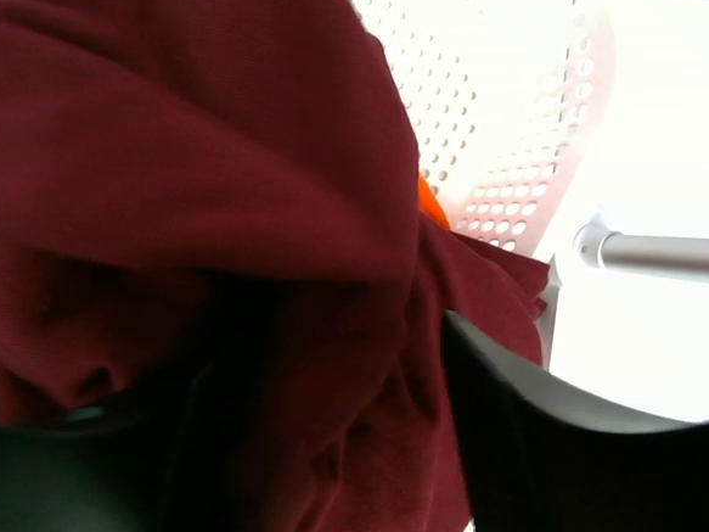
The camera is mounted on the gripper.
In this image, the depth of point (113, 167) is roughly 9.4 cm.
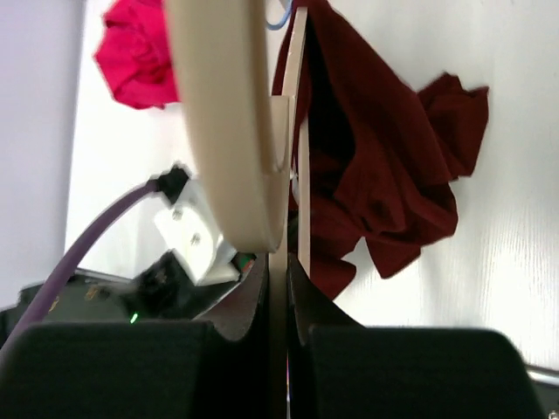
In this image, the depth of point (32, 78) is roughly 78.4 cm.
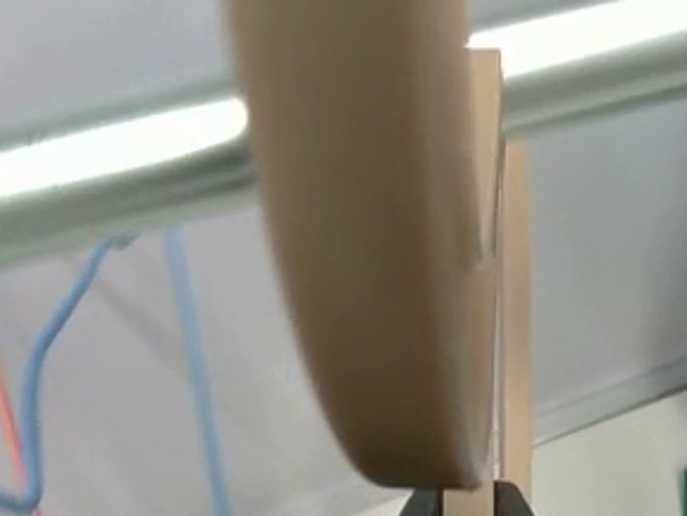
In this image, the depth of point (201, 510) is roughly 66.7 cm.
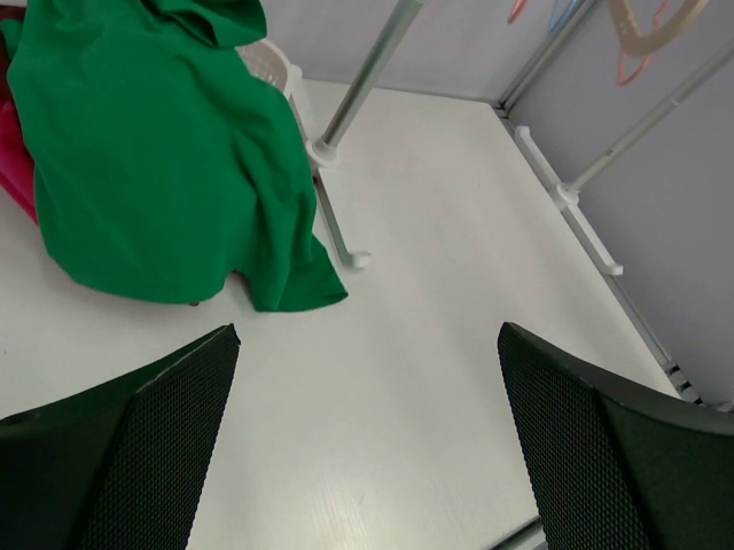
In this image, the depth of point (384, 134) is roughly 74.0 cm.
